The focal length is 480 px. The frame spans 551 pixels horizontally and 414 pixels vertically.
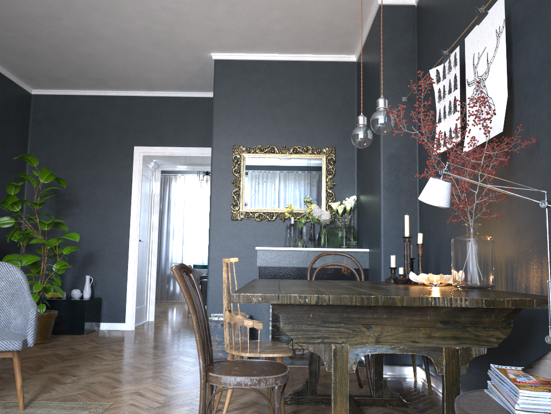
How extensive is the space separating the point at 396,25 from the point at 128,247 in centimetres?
400

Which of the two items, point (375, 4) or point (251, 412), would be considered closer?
point (251, 412)

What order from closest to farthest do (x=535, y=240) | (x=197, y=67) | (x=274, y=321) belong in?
(x=535, y=240) → (x=274, y=321) → (x=197, y=67)

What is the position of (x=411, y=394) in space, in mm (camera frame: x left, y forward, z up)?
(-881, 3081, -1162)

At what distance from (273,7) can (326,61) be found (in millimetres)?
1092

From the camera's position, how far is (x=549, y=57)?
1.96 m

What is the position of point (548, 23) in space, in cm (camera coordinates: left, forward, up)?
(-113, 198, 79)

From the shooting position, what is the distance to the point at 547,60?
77.7 inches

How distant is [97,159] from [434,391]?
15.7 feet

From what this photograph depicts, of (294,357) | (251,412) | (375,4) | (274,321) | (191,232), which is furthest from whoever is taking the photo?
(191,232)

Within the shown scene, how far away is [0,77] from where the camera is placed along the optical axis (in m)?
5.46

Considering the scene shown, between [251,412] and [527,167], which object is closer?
[527,167]

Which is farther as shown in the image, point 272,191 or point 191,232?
point 191,232

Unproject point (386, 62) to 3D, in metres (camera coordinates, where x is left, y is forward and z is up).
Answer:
(-0.89, 3.86, 1.23)

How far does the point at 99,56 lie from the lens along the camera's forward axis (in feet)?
16.7

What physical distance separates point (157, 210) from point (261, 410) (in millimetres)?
4688

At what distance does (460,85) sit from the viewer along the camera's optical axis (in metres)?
2.92

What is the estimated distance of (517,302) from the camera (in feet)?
4.96

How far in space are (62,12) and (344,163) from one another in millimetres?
2949

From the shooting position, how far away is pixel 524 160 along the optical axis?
84.4 inches

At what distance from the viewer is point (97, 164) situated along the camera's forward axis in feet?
19.9

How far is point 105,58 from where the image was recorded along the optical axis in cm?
515

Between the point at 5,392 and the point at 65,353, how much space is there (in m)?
1.28
